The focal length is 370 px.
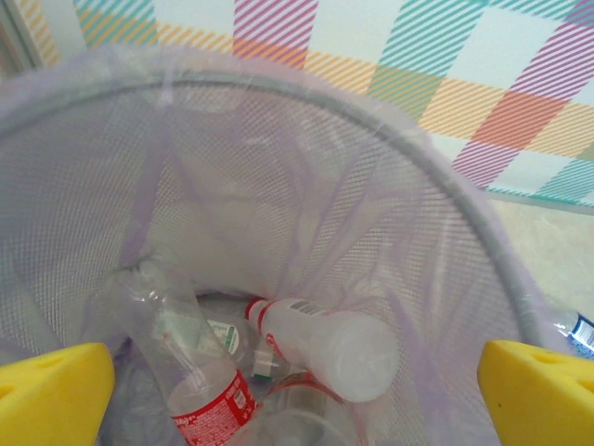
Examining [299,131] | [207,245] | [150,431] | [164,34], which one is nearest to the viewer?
[299,131]

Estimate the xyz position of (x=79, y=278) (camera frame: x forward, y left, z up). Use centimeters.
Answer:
(24.2, 14.2, -3.6)

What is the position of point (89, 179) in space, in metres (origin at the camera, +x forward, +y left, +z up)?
(0.207, 0.115, 0.025)

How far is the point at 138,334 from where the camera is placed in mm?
271

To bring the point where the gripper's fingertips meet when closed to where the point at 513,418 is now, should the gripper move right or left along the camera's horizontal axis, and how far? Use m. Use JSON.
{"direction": "right", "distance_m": 0.049}

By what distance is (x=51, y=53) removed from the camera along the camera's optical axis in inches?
17.31

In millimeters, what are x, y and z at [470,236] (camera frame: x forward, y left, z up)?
(180, -88, -6)

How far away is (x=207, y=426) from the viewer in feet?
0.867

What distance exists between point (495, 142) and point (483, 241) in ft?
1.421

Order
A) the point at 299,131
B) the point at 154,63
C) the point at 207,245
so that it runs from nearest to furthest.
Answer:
1. the point at 154,63
2. the point at 299,131
3. the point at 207,245

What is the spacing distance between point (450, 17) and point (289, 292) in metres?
0.339

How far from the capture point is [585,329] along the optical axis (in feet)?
1.358

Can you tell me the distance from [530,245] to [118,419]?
1.918 ft

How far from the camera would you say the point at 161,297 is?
0.910ft

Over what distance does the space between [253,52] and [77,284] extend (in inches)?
12.78

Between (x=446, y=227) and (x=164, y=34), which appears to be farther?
(x=164, y=34)

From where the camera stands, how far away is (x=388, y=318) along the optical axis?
237 millimetres

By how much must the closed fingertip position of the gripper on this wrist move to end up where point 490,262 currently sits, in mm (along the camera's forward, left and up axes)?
(79, -93, 17)

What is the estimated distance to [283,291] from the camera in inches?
13.89

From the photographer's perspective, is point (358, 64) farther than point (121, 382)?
Yes

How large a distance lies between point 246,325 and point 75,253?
21.3 cm

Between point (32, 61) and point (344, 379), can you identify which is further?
point (32, 61)

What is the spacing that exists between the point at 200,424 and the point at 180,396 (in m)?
0.024

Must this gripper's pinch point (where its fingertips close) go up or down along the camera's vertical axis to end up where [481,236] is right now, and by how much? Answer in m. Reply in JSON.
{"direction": "up", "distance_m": 0.029}

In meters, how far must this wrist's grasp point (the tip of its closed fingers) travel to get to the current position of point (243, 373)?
0.310

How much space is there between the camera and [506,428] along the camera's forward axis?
3.26 inches

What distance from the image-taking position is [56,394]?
73 mm
